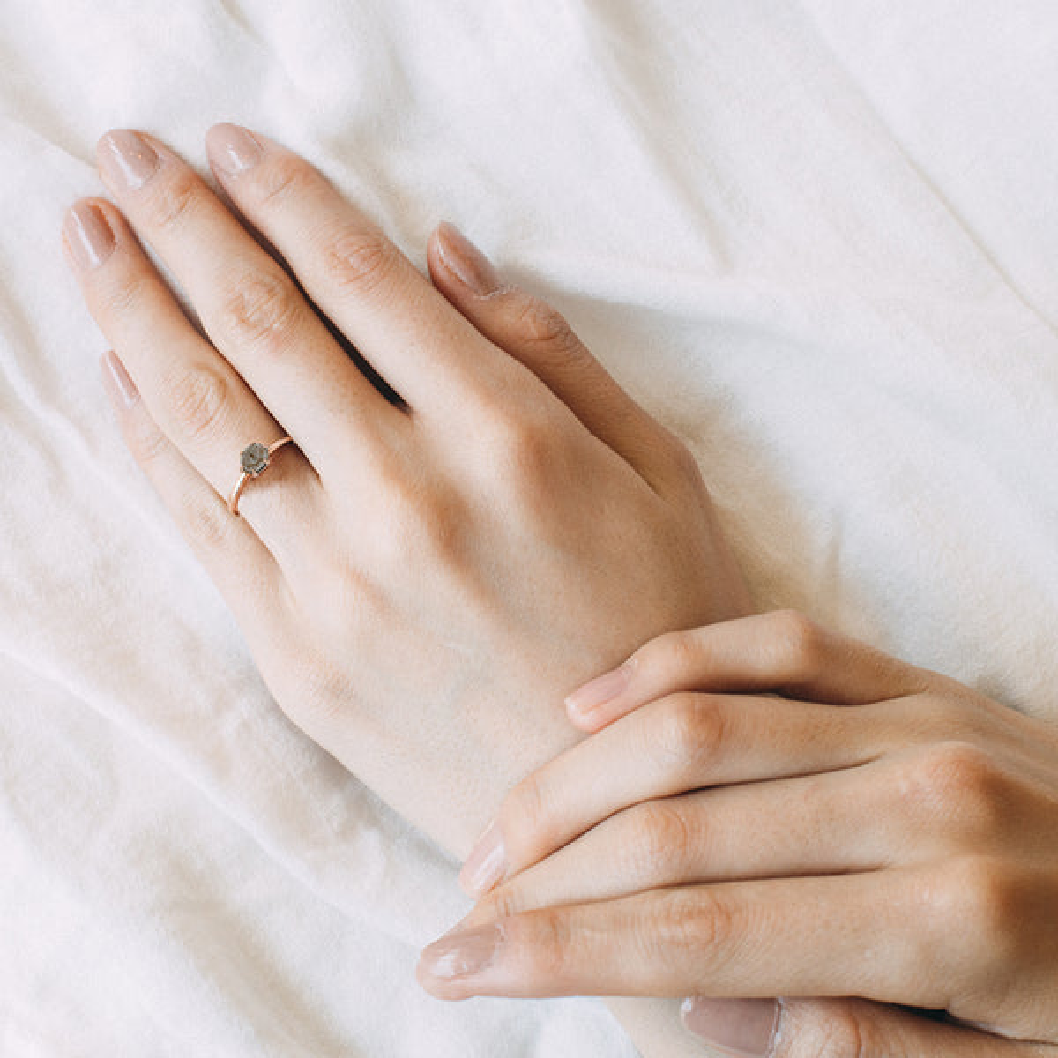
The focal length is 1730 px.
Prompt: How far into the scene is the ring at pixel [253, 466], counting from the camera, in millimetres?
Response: 373 mm, roughly.

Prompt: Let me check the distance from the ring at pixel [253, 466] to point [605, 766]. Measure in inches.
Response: About 3.9 in, straight-line.

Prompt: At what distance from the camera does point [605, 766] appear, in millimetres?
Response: Approximately 347 mm.

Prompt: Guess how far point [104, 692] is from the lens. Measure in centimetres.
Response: Roughly 38.5 cm from the viewpoint.

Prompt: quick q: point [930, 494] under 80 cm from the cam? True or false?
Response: True.

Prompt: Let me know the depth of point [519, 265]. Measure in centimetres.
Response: The camera is 39.4 cm from point [519, 265].

